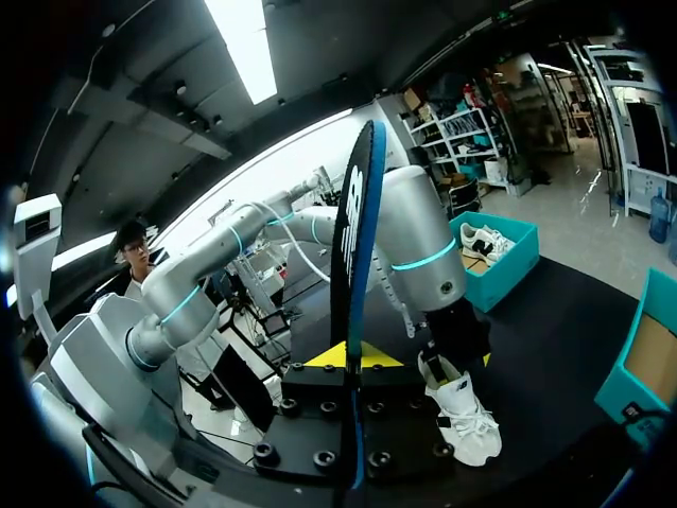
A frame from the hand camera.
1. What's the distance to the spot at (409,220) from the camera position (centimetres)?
Estimated at 24.9 centimetres.
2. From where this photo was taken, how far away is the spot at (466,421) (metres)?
Approximately 0.255 metres.
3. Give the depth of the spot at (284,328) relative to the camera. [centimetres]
194.4 centimetres.
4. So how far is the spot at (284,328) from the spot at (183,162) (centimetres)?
About 431.2 centimetres apart.
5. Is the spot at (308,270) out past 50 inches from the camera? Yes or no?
Yes
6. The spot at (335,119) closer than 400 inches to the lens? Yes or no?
Yes
